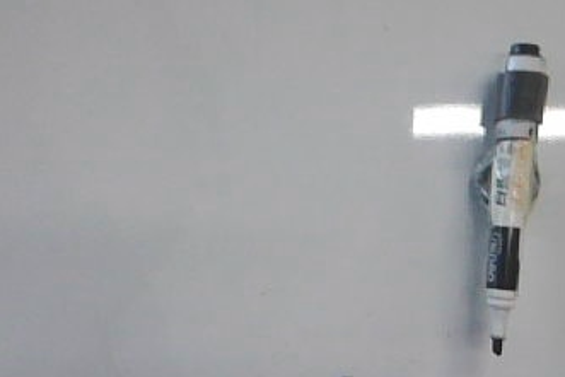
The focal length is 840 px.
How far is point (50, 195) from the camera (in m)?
0.41
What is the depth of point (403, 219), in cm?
40.3
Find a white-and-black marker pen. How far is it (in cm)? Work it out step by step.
Position in the image: (521, 89)
Edges: (494, 352), (526, 43)
Size in the image = sqrt((526 - 494)^2 + (352 - 43)^2) = 311 px
True size ≈ 13.7 cm
Depth = focal length * true size / size in the image = 840 * 13.7 / 311 = 37.0 cm
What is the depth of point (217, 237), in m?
0.41
